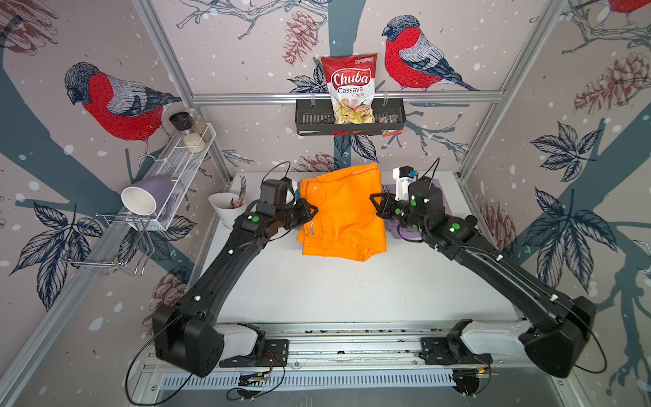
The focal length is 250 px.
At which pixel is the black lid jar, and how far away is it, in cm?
(183, 125), 79.5 cm
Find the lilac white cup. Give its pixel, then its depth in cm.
(145, 198), 61.9 cm
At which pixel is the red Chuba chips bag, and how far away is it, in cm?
(353, 98), 85.4 cm
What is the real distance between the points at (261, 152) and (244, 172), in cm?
16.6
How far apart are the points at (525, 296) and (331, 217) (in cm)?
49.6
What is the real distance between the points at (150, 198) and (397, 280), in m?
0.814
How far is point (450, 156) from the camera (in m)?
1.225
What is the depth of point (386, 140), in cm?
116.5
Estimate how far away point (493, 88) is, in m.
0.949
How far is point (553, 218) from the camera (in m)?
0.766
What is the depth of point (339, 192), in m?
0.782
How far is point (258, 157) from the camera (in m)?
1.212
